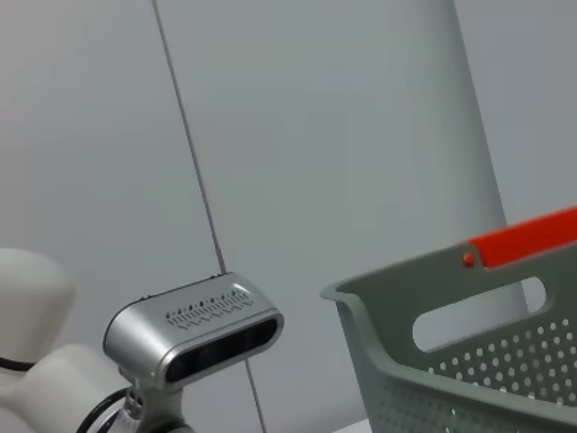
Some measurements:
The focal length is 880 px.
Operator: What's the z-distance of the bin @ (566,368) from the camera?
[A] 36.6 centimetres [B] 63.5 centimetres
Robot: B
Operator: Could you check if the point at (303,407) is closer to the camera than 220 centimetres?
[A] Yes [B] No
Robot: A
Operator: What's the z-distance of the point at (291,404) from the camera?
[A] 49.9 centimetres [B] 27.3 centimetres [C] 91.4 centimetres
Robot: C
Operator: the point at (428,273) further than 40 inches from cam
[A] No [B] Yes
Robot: A
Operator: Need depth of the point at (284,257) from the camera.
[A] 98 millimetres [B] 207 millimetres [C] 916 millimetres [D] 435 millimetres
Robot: C
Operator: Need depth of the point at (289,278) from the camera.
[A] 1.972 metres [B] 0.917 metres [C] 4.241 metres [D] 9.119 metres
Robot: B
